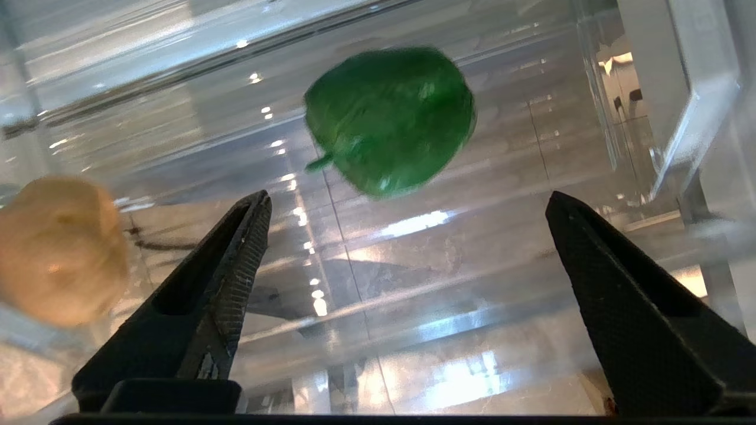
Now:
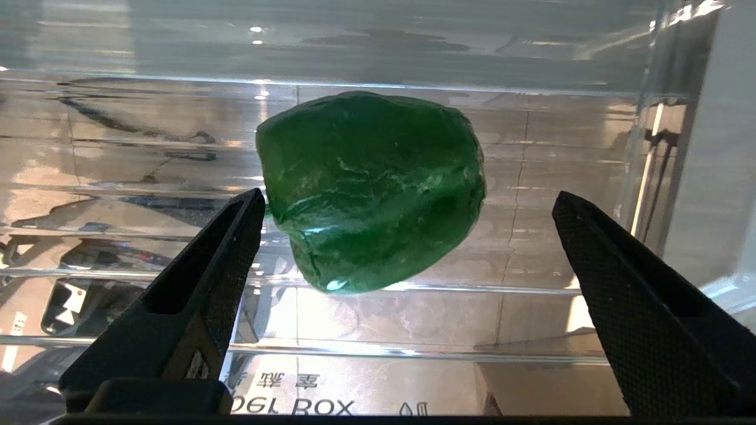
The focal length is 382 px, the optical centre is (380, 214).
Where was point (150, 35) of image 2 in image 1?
[212, 123]
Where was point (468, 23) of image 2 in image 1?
[423, 38]
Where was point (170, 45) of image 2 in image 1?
[226, 125]
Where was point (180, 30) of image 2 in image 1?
[230, 113]
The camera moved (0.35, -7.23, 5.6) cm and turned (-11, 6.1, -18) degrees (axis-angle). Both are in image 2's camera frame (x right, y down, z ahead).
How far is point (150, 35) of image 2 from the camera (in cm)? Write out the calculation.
Match in image 1: (212, 123)
Lens distortion: small
Without the rotation = (212, 123) rotated by (11, -6.1, 18) degrees = (199, -28)
Shift in y = -28 - 35 = -63 px
Pixels from centre = -28 - 214 = -242 px
Depth = (focal length * move down - pixels from centre * move ahead) / shift = (382 * (-7.23) - (-242) * 5.6) / (-63) = (-2761.86 - (-1355.2)) / (-63) = -1406.66 / (-63) = 22.3 cm
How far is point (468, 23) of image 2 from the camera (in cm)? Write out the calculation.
Match in image 1: (423, 38)
Lens distortion: small
Without the rotation = (423, 38) rotated by (11, -6.1, 18) degrees = (455, -37)
Shift in y = -37 - 23 = -60 px
Pixels from centre = -37 - 214 = -251 px
Depth = (focal length * move down - pixels from centre * move ahead) / shift = (382 * (-7.23) - (-251) * 5.6) / (-60) = (-2761.86 - (-1405.6)) / (-60) = -1356.26 / (-60) = 22.6 cm
